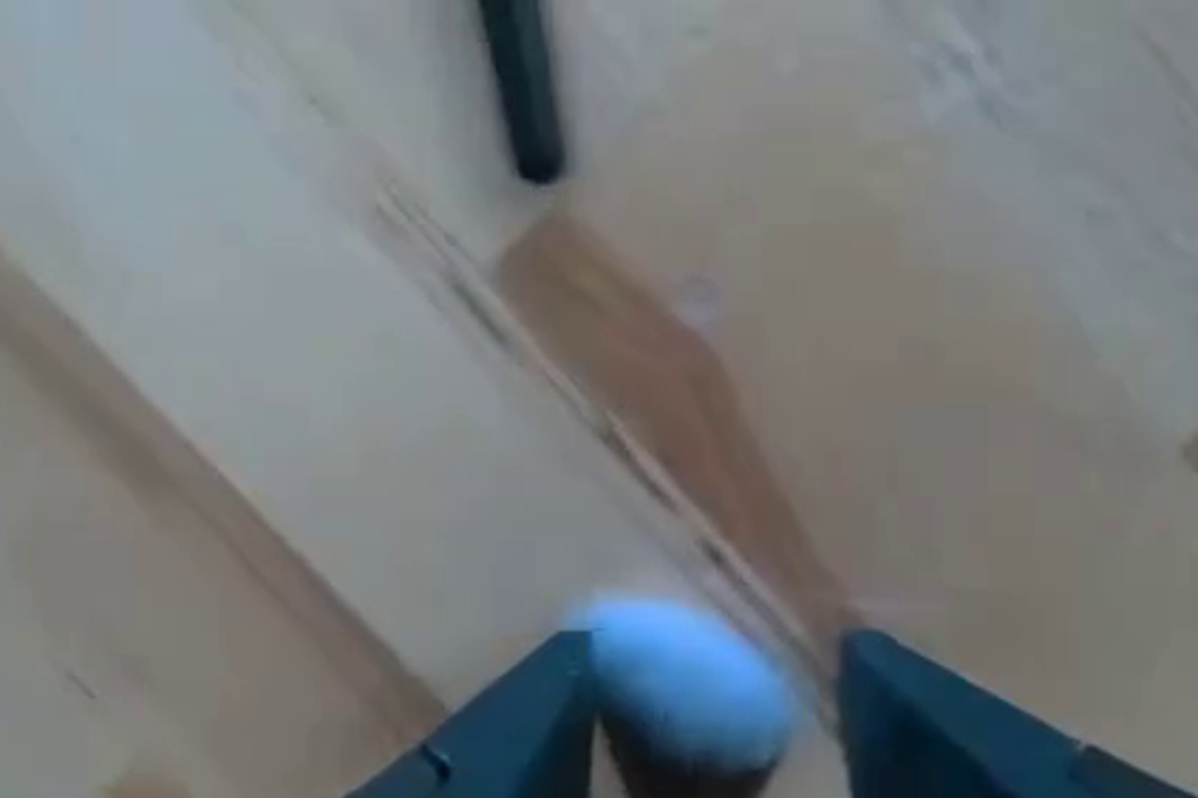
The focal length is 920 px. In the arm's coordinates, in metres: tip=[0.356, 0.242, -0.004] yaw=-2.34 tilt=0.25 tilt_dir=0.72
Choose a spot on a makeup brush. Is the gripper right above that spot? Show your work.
Makeup brush: pixel (692, 691)
Spot straight below the gripper: (733, 663)
Gap right in the image: about -0.004 m
Gap up in the image: about -0.001 m
Image right, in the arm's axes = (cos(yaw), sin(yaw)) = (cos(-2.34), sin(-2.34)) = (-0.696, -0.718)
Image up, in the arm's axes = (-sin(yaw), cos(yaw)) = (0.718, -0.696)
Move = gap right * image right + gap up * image up = -0.004 * (-0.696, -0.718) + (-0.001) * (0.718, -0.696) = (0.002, 0.004) m
New position = tip + move = (0.356, 0.242) + (0.002, 0.004) = (0.358, 0.246) m
Length of the move = sqrt(0.002^2 + 0.004^2) = 0.004 m
Lined up (within 0.02 m)? 0.004 < 0.02, so yes
